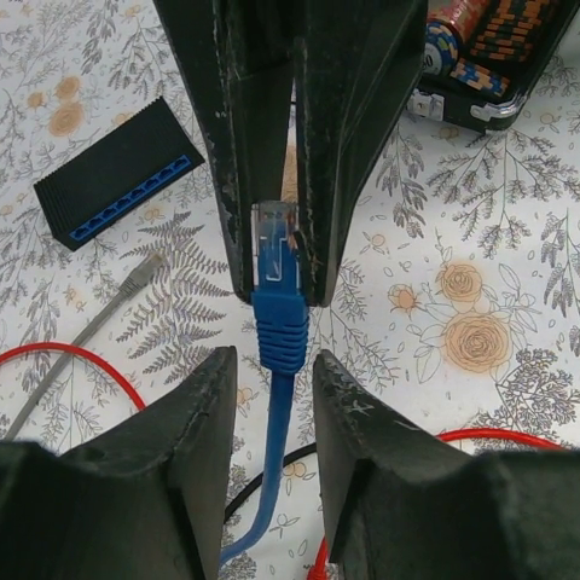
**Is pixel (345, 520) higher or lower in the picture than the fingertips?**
lower

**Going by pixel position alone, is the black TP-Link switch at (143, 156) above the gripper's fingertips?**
yes

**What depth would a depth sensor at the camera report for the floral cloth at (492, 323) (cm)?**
33.4 cm

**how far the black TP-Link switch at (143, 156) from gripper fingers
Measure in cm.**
33.4 cm

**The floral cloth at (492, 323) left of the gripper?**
no

